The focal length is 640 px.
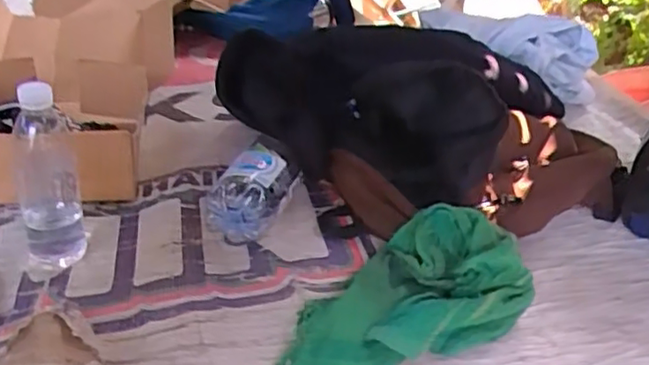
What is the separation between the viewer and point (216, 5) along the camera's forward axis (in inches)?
56.94

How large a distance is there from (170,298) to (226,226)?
111 millimetres

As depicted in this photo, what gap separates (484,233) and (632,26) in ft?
6.60

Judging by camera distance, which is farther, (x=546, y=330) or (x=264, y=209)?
(x=264, y=209)

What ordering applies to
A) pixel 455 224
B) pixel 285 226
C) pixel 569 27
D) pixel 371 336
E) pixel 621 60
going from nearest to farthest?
pixel 371 336
pixel 455 224
pixel 285 226
pixel 569 27
pixel 621 60

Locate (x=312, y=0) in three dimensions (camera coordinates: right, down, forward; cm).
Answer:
(-2.7, -40.9, 143.8)

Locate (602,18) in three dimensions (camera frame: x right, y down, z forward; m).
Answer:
(1.145, -0.673, 2.613)

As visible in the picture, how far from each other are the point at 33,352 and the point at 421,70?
1.878 ft

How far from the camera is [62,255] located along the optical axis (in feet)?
2.51

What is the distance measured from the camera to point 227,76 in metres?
0.97

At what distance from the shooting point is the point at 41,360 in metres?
0.61

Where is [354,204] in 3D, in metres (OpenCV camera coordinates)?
(0.038, 0.029, 0.823)

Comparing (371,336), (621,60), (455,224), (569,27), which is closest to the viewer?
(371,336)

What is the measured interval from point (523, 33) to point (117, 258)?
0.82 meters

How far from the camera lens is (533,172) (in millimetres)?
885

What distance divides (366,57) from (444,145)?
0.16 m

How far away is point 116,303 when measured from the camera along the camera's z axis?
2.226 ft

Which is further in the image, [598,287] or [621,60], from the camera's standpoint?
[621,60]

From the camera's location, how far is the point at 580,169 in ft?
2.82

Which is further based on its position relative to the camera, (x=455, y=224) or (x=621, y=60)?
(x=621, y=60)

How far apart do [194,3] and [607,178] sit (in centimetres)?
99.5

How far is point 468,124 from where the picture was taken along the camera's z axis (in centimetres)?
85.0

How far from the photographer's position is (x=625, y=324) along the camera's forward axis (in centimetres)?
69.1
